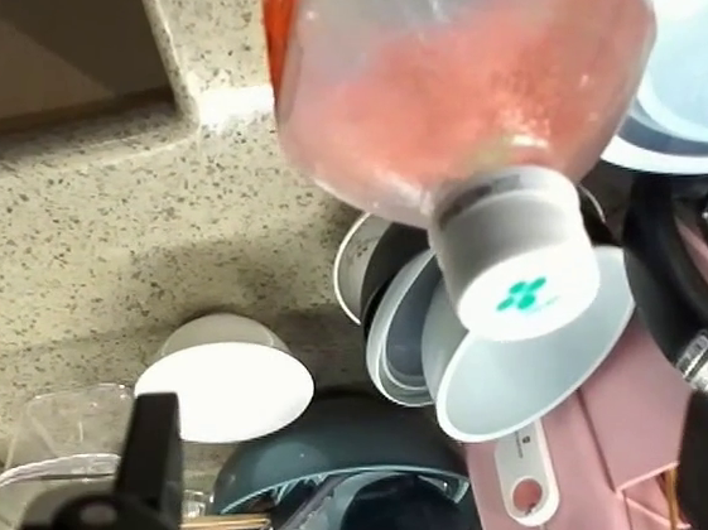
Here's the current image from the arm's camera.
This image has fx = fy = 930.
The true width of the white cap at 514,247 is 3.0 cm.
Between the white lid at 244,386 and the white cap at 514,247, the one more in the foreground is the white cap.
From the white cap at 514,247 to the white lid at 244,386 it is 48.1 cm.
